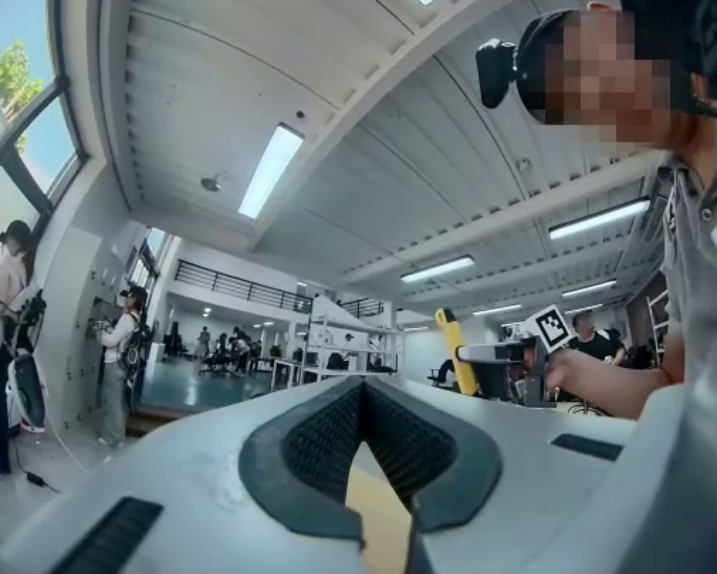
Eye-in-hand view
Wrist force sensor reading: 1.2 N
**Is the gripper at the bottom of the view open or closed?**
Closed, with the tips touching

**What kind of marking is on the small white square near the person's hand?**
It has a black-and-white blocky pattern, like a fiducial marker.

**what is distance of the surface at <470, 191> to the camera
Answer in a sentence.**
It's 1.96 metres away.

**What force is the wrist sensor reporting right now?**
The wrist force sensor is reporting 1.2 N.

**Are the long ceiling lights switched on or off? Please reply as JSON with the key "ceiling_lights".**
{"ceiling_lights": "on"}

